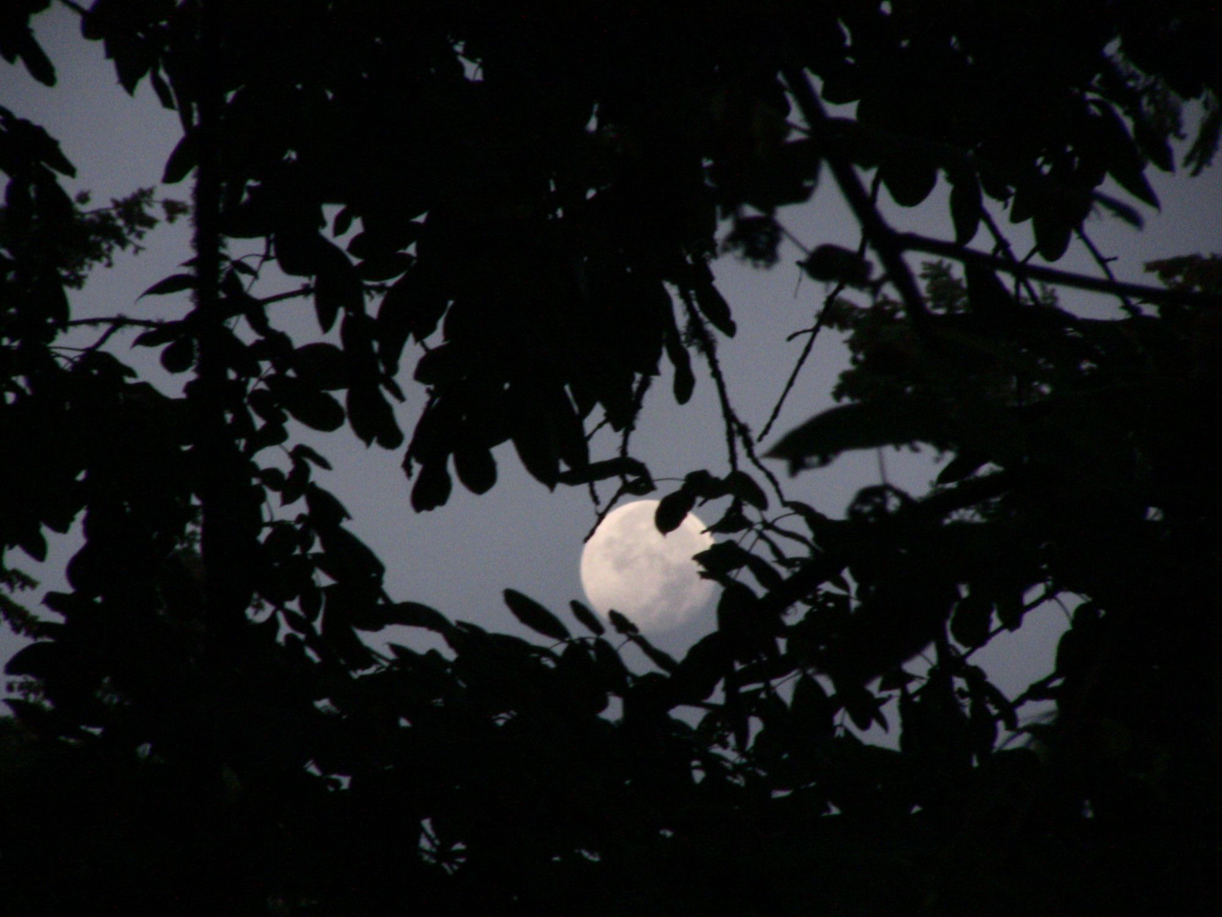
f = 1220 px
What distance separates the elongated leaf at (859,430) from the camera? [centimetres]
80.3

